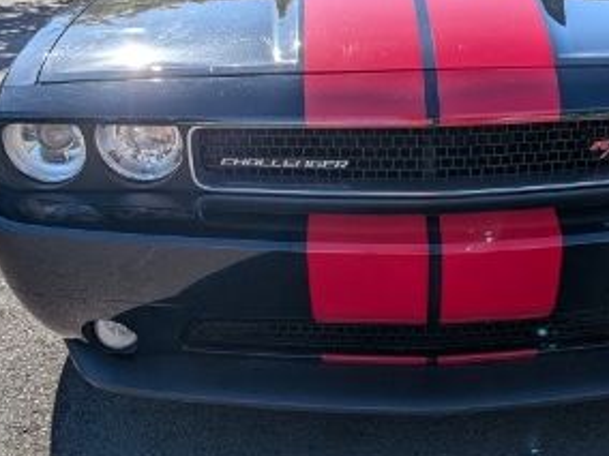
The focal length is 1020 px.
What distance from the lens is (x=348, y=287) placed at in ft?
6.58

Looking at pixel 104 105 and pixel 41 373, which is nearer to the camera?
pixel 104 105

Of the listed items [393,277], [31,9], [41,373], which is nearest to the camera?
[393,277]

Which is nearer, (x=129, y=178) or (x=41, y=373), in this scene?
(x=129, y=178)

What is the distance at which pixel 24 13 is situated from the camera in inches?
371

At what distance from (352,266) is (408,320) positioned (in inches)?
6.5

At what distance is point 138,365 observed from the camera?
2.34 metres

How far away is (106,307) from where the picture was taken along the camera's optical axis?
2187 mm

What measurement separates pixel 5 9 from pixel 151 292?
8335mm

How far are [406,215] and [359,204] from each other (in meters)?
0.10

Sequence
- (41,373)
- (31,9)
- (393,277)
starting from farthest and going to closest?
(31,9), (41,373), (393,277)

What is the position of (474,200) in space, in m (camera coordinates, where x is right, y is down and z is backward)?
(0.34, -0.05, -1.99)

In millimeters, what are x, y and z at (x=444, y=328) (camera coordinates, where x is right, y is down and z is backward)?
(288, 205, -2099)

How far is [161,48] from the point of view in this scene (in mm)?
2248

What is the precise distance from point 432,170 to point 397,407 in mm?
502

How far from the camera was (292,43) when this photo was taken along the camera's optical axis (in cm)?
218

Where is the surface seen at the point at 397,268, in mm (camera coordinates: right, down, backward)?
(179, 77, -1964)

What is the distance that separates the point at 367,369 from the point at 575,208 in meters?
0.56

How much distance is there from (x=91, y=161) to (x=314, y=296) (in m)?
0.54

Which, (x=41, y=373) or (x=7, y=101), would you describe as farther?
(x=41, y=373)

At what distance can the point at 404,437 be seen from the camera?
254 cm

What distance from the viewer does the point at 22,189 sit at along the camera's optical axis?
2198 millimetres

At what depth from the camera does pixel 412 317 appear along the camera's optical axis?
2.03 metres
